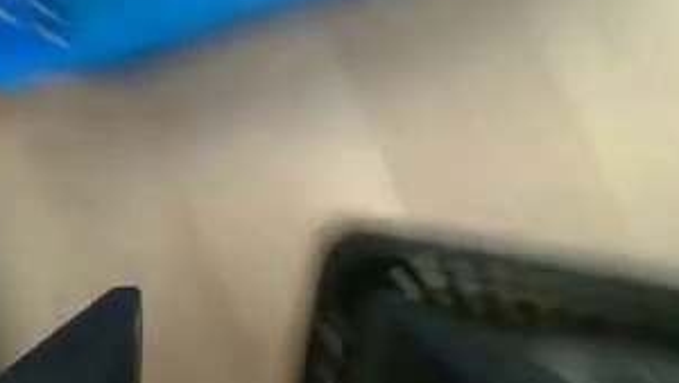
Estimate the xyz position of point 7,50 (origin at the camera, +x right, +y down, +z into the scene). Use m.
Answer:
(-0.064, -0.027, 0.134)

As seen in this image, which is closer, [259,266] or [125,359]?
[125,359]

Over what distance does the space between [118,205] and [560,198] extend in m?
0.107

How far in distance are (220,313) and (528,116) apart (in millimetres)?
88

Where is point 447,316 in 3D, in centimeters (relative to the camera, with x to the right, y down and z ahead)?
(2.5, 3.0, 18.4)

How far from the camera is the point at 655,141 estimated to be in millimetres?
190

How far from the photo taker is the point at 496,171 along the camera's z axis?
0.187 metres

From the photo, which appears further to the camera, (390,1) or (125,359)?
(390,1)

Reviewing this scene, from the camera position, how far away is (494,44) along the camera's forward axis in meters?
0.188

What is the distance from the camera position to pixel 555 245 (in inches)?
7.36

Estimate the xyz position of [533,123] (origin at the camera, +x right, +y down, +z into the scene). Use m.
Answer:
(0.045, -0.016, 0.188)

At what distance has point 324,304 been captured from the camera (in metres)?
0.181

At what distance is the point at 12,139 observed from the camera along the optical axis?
17.7cm

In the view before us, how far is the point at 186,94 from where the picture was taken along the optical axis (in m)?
0.181

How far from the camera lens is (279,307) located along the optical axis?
0.181 metres

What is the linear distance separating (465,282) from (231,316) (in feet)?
0.186

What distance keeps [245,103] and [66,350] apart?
11.5 cm

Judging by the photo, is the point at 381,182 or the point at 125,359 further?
the point at 381,182

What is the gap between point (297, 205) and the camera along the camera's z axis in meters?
0.182

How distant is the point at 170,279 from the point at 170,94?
47 millimetres

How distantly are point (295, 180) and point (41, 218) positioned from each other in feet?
0.213
